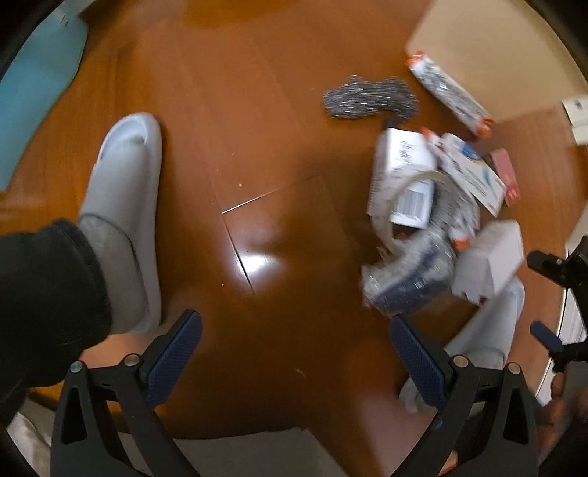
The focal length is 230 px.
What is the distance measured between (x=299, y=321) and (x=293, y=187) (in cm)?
15.7

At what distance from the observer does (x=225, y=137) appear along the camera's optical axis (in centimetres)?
23.6

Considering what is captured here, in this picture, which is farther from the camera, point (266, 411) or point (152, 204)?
point (266, 411)

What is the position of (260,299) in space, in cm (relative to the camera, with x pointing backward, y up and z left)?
(-25.8, -6.1, 3.9)

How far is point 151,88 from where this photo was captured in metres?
0.221

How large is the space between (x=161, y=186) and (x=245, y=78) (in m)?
0.176

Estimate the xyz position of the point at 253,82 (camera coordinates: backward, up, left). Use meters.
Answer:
(-0.228, 0.209, 0.051)

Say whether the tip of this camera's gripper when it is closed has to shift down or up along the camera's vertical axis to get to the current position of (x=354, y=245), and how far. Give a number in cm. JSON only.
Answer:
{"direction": "up", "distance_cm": 3.8}

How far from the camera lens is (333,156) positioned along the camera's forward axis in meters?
0.241

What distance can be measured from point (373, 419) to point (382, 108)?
0.478m

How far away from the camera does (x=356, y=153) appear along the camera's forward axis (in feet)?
0.792

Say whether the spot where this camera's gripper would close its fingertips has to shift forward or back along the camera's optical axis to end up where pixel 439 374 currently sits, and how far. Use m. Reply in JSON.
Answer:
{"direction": "back", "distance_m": 0.068}

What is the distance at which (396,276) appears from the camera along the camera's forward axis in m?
0.197

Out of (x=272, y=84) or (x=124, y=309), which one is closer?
(x=124, y=309)

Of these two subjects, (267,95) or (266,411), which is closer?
(267,95)

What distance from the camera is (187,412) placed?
0.921ft

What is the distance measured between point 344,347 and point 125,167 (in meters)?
0.337

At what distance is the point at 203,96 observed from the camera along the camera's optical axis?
22.7 centimetres

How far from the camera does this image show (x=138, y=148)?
193mm

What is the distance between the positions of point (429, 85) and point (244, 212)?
32.9cm

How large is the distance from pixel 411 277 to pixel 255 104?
0.260 m

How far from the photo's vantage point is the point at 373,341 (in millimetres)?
268

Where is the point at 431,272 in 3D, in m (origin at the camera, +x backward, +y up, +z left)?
(-0.195, -0.025, -0.137)

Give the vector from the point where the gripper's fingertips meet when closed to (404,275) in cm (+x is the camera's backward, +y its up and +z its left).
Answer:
(-6.4, 0.9, -10.4)

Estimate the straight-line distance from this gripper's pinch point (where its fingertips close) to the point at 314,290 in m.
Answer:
0.131
